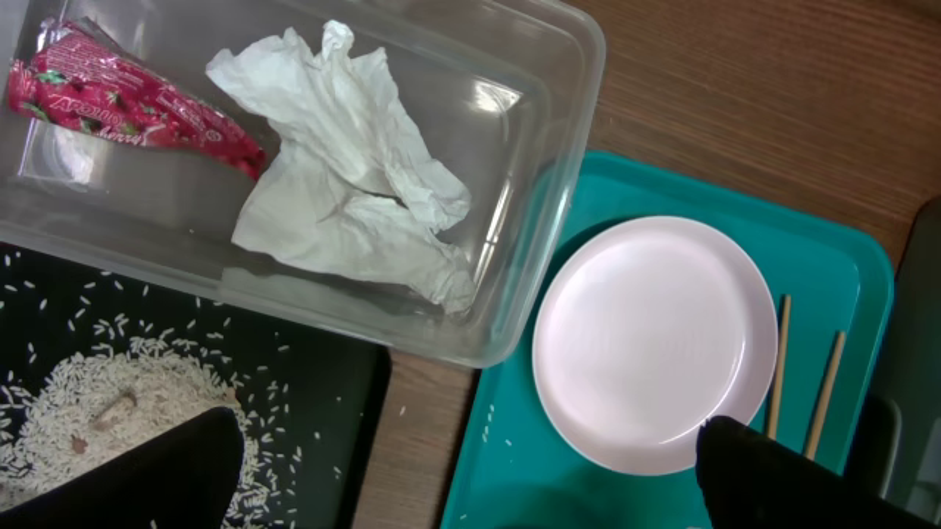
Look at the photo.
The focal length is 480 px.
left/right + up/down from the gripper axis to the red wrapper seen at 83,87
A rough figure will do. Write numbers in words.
left: twenty-two centimetres, up: four centimetres
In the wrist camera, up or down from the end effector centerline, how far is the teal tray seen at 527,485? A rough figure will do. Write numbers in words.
down: twenty-three centimetres
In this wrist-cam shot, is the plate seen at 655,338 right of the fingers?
yes
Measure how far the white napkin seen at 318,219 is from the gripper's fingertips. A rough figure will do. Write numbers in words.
twenty-three centimetres
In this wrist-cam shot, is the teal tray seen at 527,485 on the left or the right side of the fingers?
right
